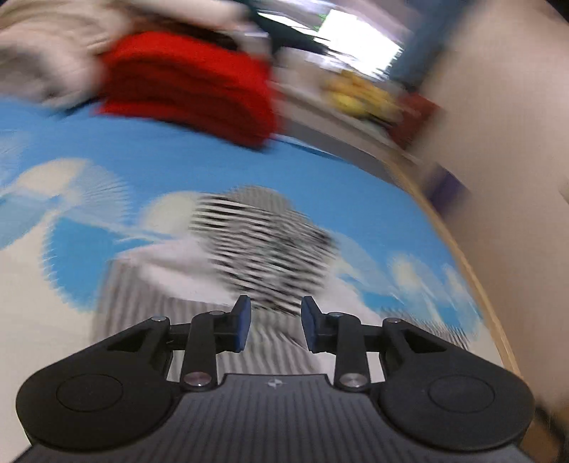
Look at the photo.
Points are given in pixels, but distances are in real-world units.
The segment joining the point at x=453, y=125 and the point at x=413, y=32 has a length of 826 mm.
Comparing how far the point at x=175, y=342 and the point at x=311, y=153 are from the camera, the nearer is the point at x=175, y=342.
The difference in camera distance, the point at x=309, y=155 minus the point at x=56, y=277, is 703 mm.
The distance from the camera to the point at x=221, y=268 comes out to 405 mm.
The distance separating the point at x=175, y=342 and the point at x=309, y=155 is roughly 967 mm.
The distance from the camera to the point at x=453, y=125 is 1324 mm.
